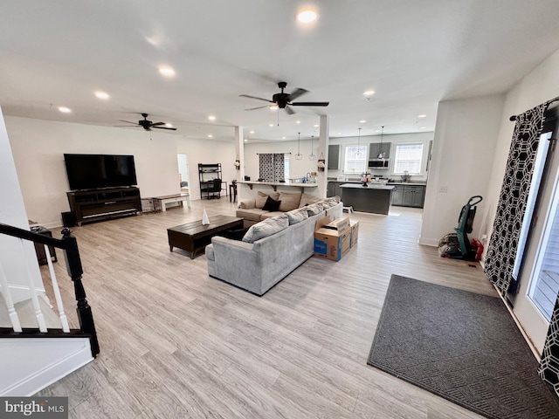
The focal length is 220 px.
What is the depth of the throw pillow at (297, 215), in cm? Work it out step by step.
Opposite edges: (288, 219), (307, 213)
Real size ≈ 31.9 cm
Size in pixels = sqrt((307 - 288)^2 + (219 - 213)^2) = 20 px
Distance = focal length * real size / size in pixels = 220 * 31.9 / 20 = 350.9 cm
